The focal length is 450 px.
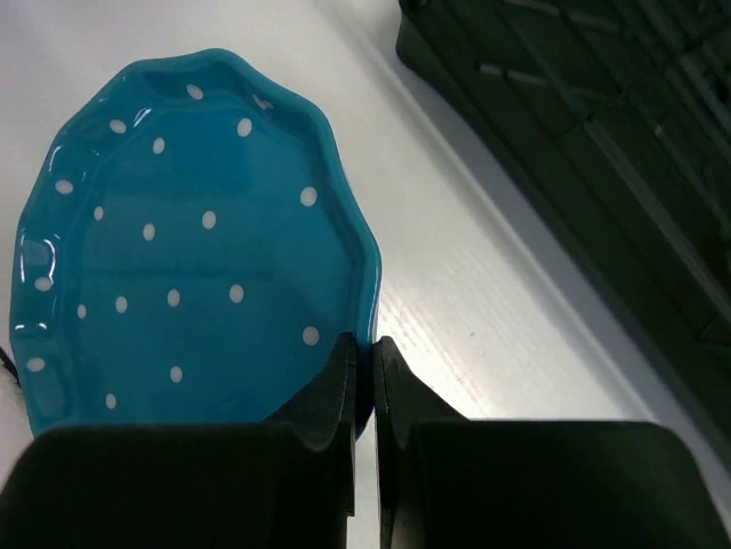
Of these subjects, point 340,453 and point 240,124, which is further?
point 240,124

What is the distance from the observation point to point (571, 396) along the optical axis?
0.26 metres

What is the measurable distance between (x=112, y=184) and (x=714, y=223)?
0.32 metres

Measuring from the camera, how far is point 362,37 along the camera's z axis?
263 millimetres

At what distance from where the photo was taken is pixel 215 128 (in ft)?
0.59

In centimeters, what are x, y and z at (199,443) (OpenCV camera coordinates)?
(-1.3, 1.2, 3.3)

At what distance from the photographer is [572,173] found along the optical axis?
0.797 feet

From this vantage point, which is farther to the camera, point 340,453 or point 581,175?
point 581,175

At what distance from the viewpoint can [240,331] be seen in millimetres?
171

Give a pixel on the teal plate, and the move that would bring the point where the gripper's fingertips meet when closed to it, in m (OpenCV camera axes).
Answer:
[194, 229], offset (-0.070, -0.042, 0.034)

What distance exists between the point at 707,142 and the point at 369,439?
0.863ft

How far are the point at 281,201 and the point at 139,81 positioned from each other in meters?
0.09

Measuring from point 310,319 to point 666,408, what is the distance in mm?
231

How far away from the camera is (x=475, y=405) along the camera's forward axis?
251mm

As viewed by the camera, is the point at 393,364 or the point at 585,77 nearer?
the point at 393,364

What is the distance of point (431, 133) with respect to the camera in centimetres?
26.2

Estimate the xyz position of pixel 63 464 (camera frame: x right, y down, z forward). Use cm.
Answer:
(-2.2, 1.3, 3.2)

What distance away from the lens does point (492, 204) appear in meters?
0.26
